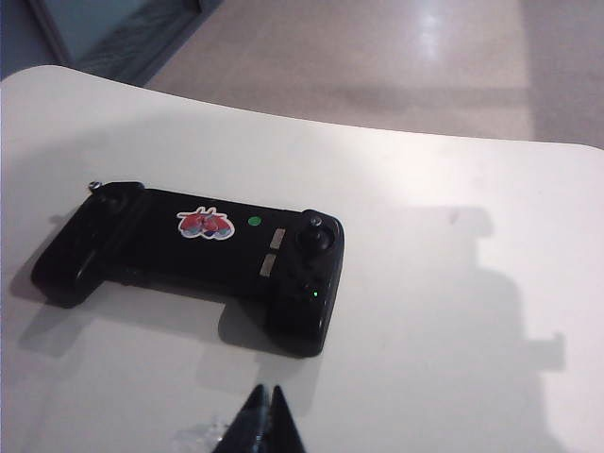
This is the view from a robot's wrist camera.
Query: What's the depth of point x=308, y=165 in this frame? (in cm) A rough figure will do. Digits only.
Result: 42
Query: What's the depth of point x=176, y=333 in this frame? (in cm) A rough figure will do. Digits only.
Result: 31
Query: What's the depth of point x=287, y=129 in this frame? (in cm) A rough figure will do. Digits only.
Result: 46
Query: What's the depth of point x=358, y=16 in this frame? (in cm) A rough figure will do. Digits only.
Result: 219
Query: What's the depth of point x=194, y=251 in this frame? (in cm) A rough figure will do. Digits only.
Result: 32
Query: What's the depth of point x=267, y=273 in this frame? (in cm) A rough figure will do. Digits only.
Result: 31
